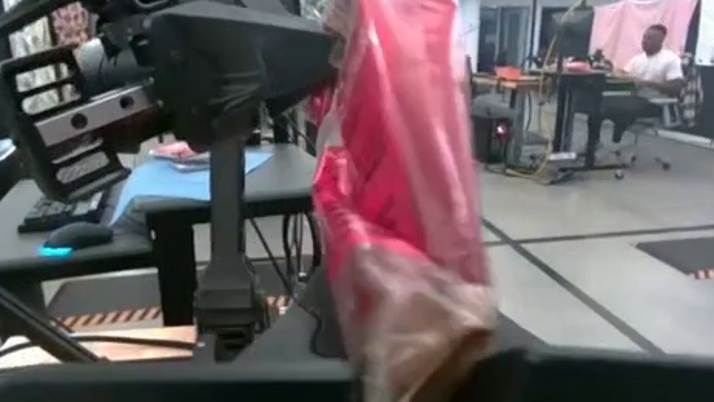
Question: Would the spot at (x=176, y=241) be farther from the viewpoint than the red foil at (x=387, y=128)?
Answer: Yep.

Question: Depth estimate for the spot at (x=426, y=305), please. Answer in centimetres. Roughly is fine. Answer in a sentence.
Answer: In this image, the depth of the spot at (x=426, y=305) is roughly 7 cm.

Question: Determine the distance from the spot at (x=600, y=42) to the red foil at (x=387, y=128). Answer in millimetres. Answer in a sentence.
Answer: The spot at (x=600, y=42) and the red foil at (x=387, y=128) are 6188 mm apart.

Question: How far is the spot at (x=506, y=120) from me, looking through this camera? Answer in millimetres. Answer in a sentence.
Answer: The camera is separated from the spot at (x=506, y=120) by 5768 mm.

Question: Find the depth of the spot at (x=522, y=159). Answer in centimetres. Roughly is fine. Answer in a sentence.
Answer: Looking through the camera, the spot at (x=522, y=159) is about 567 cm away.

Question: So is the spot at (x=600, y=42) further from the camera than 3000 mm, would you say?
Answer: Yep.

